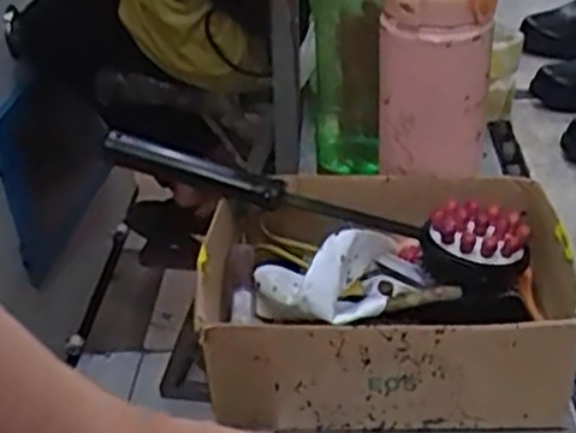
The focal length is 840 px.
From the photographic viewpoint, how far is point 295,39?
0.995 meters

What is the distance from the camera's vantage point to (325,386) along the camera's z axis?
0.591 m

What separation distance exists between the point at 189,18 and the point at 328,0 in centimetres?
43.2

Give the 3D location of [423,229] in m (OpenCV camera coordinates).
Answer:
(0.111, 0.010, 0.686)

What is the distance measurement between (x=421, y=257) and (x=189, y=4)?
2.065ft

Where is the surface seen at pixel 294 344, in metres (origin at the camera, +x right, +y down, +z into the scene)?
(0.004, 0.087, 0.570)

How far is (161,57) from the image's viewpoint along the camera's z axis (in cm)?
126.1

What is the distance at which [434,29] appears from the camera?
2.223 feet

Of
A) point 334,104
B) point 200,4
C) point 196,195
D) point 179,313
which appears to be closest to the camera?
point 334,104

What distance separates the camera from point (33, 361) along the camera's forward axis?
32.2cm

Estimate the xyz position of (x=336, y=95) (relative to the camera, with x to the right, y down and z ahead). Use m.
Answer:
(0.049, -0.120, 0.859)

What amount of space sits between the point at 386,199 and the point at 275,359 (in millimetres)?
192

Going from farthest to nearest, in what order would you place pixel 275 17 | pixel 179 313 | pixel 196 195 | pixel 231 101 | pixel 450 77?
pixel 179 313 > pixel 196 195 > pixel 231 101 > pixel 275 17 > pixel 450 77

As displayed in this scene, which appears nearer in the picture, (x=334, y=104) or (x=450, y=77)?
(x=450, y=77)

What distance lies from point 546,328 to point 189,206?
100.3 cm

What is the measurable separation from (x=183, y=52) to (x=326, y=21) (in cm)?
41.4

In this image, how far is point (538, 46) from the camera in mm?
1264

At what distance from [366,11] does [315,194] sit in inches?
8.60

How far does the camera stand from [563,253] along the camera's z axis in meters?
0.621

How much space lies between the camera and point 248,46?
124.8cm

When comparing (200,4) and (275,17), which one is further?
(200,4)

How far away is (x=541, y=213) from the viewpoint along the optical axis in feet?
2.180

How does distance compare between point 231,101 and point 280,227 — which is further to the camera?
point 231,101
